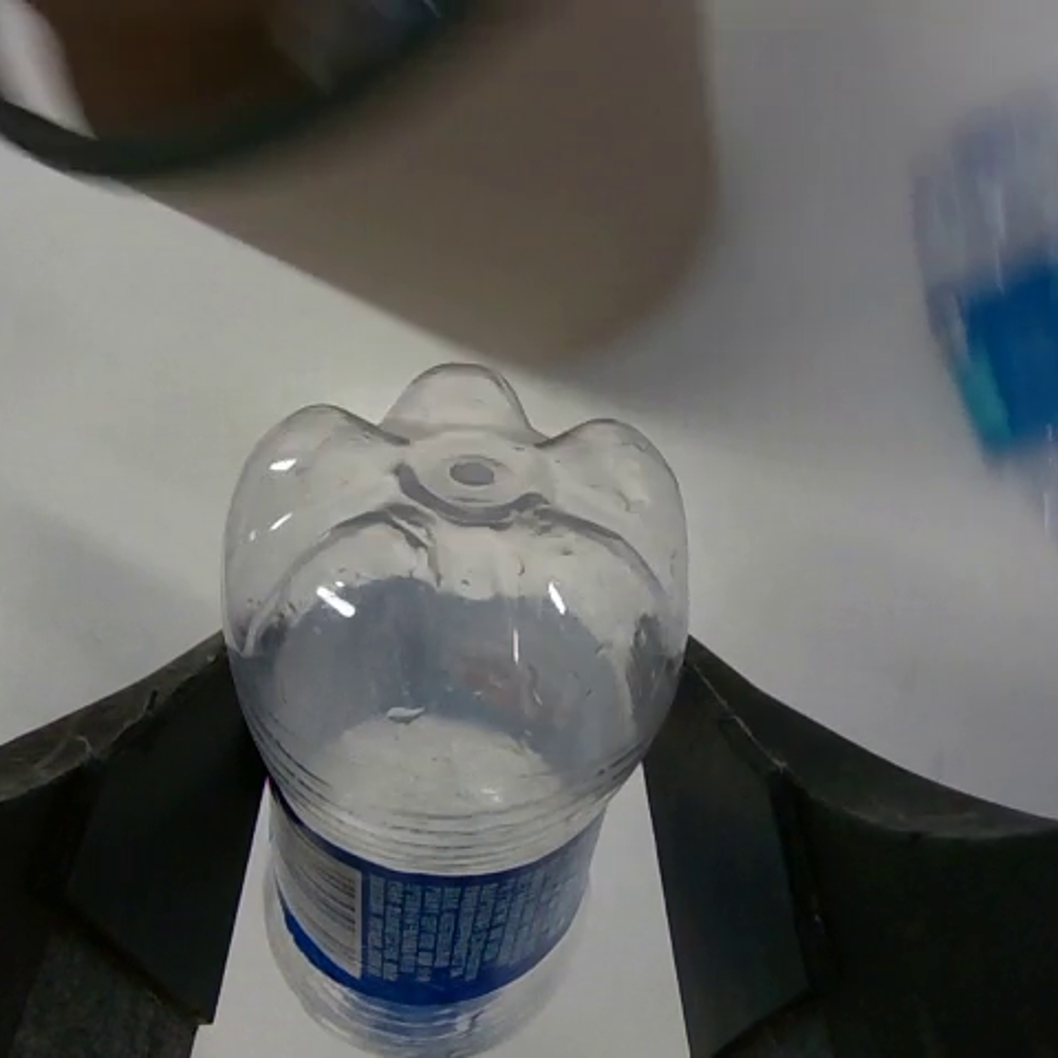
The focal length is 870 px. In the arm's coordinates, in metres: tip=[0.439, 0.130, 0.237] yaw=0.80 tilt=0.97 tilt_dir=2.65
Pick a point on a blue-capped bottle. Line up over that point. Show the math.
Blue-capped bottle: pixel (444, 827)
Where the gripper would land: (684, 595)
Offset right in the picture ≈ 0.016 m (measured parallel to the ground, though from here the point appears left of the landing spot)
Offset up in the picture ≈ -0.021 m
Picture right, in the arm's axes = (cos(yaw), sin(yaw)) = (cos(0.80), sin(0.80)) = (0.697, 0.717)
Picture up, in the arm's axes = (-sin(yaw), cos(yaw)) = (-0.717, 0.697)
Move = offset right × picture right + offset up × picture up = 0.016 × (0.697, 0.717) + (-0.021) × (-0.717, 0.697) = (0.026, -0.003) m
New position = tip + move = (0.439, 0.130) + (0.026, -0.003) = (0.465, 0.127) m
Length of the move = √(0.026² + (-0.003)²) = 0.026 m
Lined up already (within 0.02 m)? 0.026 ≥ 0.02, so no
